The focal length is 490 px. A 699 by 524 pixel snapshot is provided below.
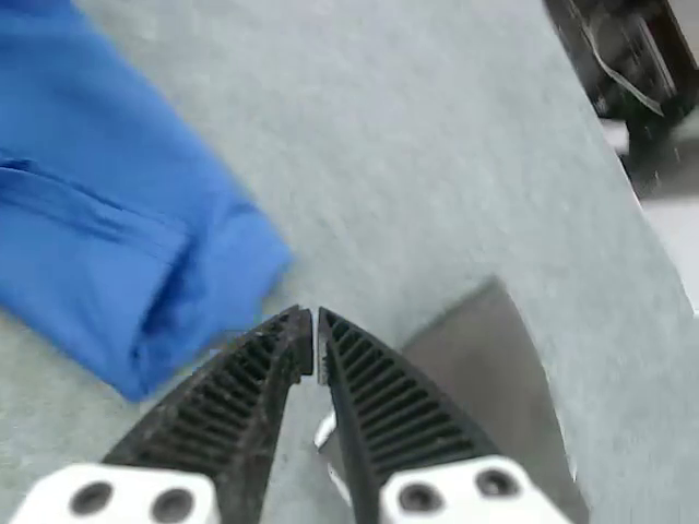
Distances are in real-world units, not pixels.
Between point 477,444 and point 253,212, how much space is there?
0.218 m

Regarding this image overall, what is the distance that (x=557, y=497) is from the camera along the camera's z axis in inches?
12.61

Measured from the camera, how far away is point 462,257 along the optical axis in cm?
33.9

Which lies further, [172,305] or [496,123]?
[496,123]

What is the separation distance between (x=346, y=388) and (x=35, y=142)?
21.9 cm

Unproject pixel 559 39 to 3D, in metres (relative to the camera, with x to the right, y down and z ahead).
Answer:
(0.163, -0.164, 0.376)

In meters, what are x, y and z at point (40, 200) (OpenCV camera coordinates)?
(-0.147, -0.027, 0.242)

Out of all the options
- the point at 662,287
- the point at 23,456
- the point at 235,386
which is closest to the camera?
the point at 235,386

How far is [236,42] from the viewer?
0.927ft

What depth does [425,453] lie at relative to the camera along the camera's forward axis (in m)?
0.085

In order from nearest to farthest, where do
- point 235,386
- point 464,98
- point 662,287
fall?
point 235,386
point 464,98
point 662,287

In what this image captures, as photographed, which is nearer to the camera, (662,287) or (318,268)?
(318,268)

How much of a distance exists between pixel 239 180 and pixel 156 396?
12.5 cm

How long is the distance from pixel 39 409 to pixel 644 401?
42.9cm

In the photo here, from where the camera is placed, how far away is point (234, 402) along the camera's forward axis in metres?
0.097

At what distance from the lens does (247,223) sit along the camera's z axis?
0.921 ft

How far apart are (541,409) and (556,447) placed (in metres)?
0.028

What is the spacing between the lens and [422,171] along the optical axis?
0.328 metres

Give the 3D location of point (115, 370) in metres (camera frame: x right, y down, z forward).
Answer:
(-0.113, 0.056, 0.247)

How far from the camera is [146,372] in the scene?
251 millimetres

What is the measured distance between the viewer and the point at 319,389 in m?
0.296

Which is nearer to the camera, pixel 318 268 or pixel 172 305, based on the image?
pixel 172 305

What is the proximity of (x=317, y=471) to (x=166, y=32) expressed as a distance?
0.262m
